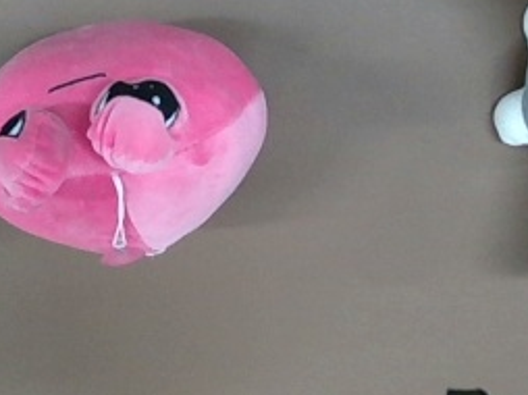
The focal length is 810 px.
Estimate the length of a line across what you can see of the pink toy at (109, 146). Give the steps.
Real size ≈ 14.8 cm
Edge pixels: (71, 246), (157, 23)
Apparent size = √((157 − 71)² + (246 − 23)²) = 239 px
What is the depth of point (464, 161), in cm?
59.9
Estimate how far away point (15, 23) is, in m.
0.574
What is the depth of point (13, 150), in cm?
39.5
